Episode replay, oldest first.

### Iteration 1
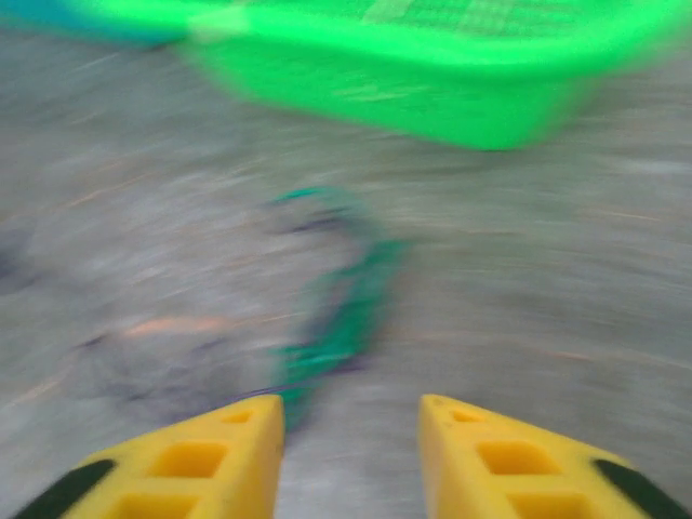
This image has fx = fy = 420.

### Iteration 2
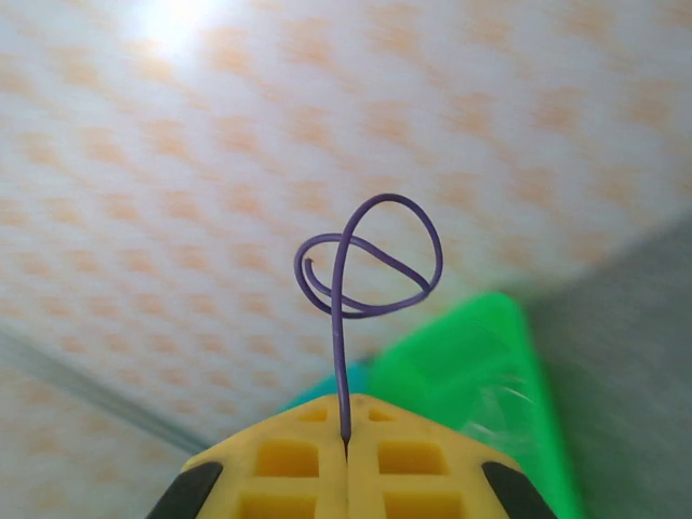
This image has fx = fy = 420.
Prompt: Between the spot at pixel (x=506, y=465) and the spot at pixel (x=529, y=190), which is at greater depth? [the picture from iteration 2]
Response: the spot at pixel (x=529, y=190)

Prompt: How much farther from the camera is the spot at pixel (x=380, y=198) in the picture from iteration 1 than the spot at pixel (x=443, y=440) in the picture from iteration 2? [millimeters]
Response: 152 mm

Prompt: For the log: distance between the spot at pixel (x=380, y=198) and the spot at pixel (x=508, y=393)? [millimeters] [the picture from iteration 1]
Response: 111 mm

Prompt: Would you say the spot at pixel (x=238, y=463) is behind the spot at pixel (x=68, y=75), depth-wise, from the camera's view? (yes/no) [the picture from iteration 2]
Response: no

